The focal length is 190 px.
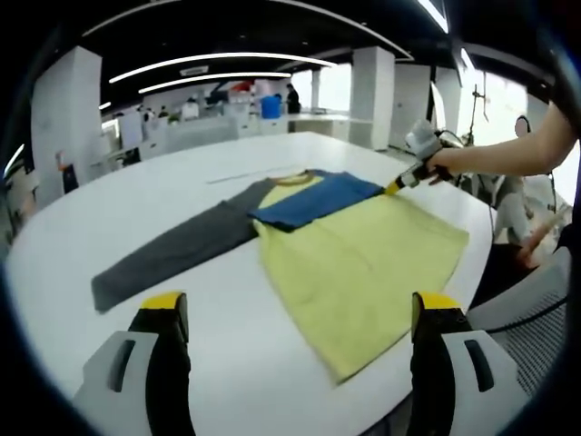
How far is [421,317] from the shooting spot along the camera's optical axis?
0.070m

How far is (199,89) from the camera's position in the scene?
483.2 centimetres

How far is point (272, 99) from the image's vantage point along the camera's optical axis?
2.369 m

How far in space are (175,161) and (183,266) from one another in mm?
675

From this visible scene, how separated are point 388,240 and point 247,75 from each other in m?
7.112

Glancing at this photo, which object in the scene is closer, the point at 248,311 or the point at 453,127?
the point at 248,311

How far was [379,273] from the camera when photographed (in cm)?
23.0

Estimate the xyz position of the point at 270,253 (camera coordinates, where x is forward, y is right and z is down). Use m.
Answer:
(0.254, -0.038, 0.055)

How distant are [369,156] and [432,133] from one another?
0.444 meters

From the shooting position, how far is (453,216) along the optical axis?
353 mm

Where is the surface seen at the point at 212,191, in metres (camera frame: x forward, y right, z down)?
(0.432, -0.206, -0.053)

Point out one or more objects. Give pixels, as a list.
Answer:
- desk (109, 213)

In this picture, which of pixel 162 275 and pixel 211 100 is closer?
pixel 162 275

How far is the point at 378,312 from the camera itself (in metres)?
0.181

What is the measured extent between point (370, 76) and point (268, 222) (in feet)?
15.148

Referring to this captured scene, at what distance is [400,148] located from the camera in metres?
4.311

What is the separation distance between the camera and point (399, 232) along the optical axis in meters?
0.305

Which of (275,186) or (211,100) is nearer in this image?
(275,186)
